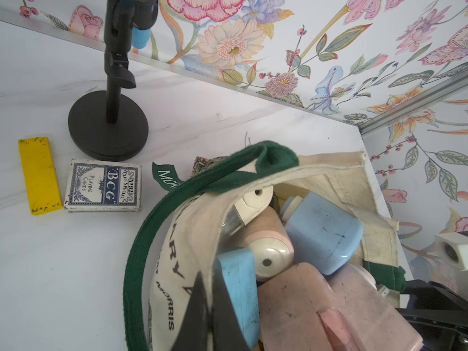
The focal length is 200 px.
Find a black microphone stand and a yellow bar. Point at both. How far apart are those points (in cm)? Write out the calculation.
Black microphone stand: pixel (109, 128), depth ≈ 29.2 cm
Yellow bar: pixel (44, 199), depth ≈ 23.8 cm
Offset across the image ≈ 10.4 cm
Depth offset = 29.2 - 23.8 = 5.4 cm
Straight-line distance = sqrt(offset across the image^2 + depth offset^2) = sqrt(10.4^2 + 5.4^2) = 11.7 cm
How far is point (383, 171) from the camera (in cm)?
70.7
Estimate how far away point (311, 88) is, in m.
0.54
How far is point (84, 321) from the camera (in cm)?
22.7
